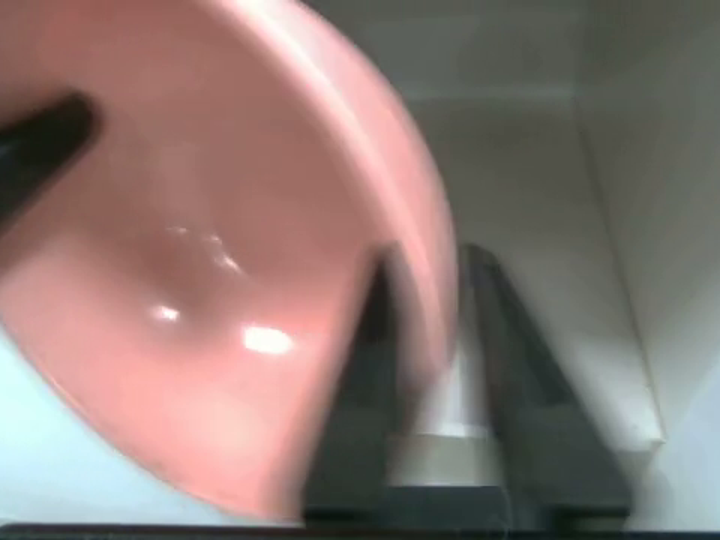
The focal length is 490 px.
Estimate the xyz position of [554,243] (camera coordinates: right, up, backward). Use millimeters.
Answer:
(202, 27, -497)

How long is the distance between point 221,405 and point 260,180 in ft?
0.237

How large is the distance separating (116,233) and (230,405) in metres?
0.065

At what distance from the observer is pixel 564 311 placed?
0.426 meters

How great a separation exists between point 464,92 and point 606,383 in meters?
0.440

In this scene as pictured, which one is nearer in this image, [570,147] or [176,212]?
[176,212]

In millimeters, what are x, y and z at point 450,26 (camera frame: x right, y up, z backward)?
(112, 299, -597)

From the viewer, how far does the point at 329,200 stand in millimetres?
135

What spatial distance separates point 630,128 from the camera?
1.252ft

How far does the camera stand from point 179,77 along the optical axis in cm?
12.8

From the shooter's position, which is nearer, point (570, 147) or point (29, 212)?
point (29, 212)

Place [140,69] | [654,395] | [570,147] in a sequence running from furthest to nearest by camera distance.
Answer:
[570,147], [654,395], [140,69]

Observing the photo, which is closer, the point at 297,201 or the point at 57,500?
the point at 297,201

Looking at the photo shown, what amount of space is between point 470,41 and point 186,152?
55.9 centimetres

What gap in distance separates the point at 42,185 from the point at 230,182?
0.160 feet

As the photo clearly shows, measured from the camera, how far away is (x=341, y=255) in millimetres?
143

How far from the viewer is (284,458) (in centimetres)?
14.8

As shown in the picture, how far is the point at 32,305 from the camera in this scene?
0.152 metres

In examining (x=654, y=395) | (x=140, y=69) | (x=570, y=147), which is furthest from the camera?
(x=570, y=147)

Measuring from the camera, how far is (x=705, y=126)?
0.834ft

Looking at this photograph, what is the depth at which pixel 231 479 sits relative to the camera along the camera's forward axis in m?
0.148

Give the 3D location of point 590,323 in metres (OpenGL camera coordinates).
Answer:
(0.199, -0.046, -0.410)
